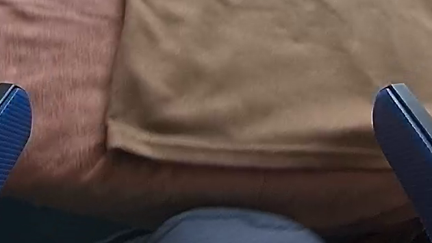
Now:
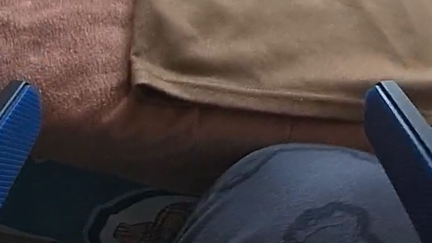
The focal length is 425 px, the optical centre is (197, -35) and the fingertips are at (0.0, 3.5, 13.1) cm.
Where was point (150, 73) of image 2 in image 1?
[125, 134]
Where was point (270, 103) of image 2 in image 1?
[241, 158]
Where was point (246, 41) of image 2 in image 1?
[222, 97]
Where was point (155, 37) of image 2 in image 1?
[131, 100]
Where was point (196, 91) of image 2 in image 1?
[168, 150]
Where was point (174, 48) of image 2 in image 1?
[149, 110]
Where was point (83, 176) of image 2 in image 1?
[76, 220]
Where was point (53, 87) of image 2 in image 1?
[36, 149]
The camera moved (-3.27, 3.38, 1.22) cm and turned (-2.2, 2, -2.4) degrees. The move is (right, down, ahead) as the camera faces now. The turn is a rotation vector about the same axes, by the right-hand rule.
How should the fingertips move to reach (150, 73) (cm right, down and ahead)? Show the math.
Same point in image 1: (125, 134)
Lens distortion: too large to triangulate
Depth by eye ~ 24.9 cm
Right of the camera ~ -2.8 cm
Down from the camera ~ 6.5 cm
Offset = (right, down, depth) - fingertips = (-2.8, 6.5, 24.9) - (0.0, 3.5, 13.1) = (-2.8, 3.0, 11.8) cm
Is that point where the fingertips would close? no
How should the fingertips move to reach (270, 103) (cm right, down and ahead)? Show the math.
Same point in image 1: (241, 158)
Lens distortion: significant, but it mostly cancels in the depth
With the camera's turn undone = (241, 158) rotated by (2.2, -2, 2.4) degrees = (218, 139)
Parallax in x = 218 - 270 = -52 px
Pixels from centre = 218 - 197 = 21 px
Depth = (focal length * move right - pixels from centre * move ahead) / parallax = (425 * (-3.27) - 21 * 1.22) / (-52) = (-1389.75 - 25.62) / (-52) = -1415.37 / (-52) = 27.2 cm
Right of the camera ~ 4.9 cm
Down from the camera ~ 9.3 cm
Offset = (right, down, depth) - fingertips = (4.9, 9.3, 27.2) - (0.0, 3.5, 13.1) = (4.9, 5.8, 14.1) cm
Is that point where the fingertips would close? no
